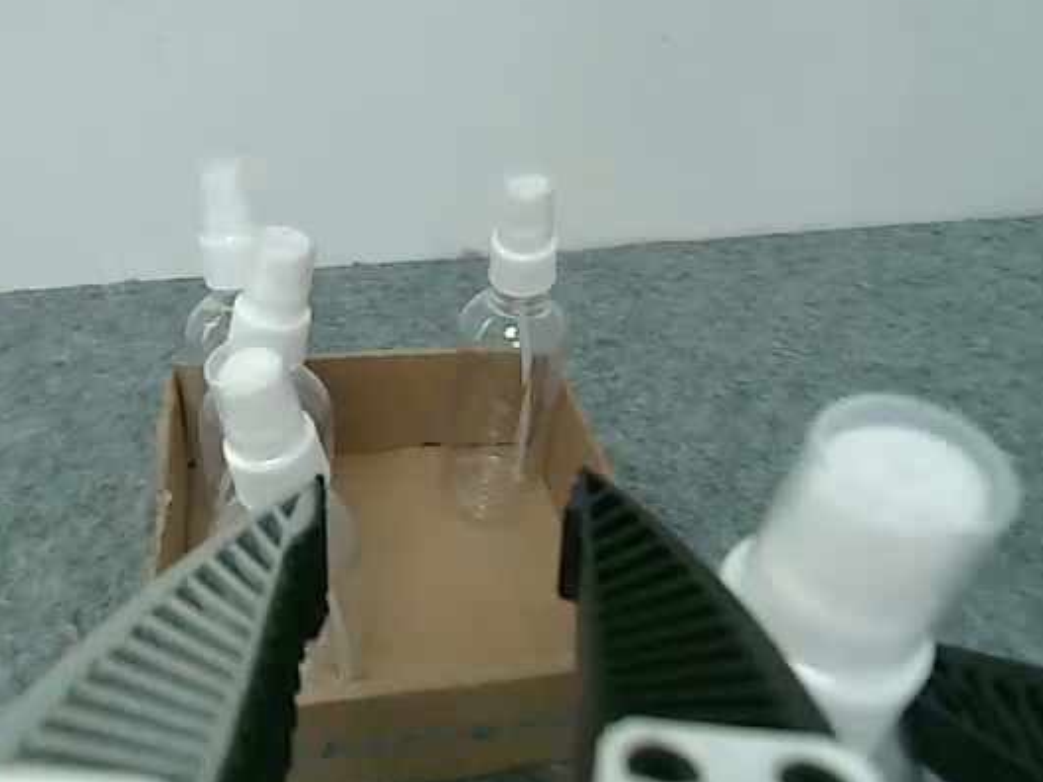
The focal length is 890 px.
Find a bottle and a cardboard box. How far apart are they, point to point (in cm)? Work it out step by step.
Bottle: pixel (514, 332), depth ≈ 32.3 cm
Cardboard box: pixel (467, 692), depth ≈ 24.3 cm
Difference across the image ≈ 10.2 cm
Depth difference = 32.3 - 24.3 = 8.0 cm
Distance = sqrt(difference across the image^2 + depth difference^2) = sqrt(10.2^2 + 8.0^2) = 13.0 cm
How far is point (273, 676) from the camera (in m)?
0.094
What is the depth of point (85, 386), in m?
0.417
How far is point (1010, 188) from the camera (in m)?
0.649
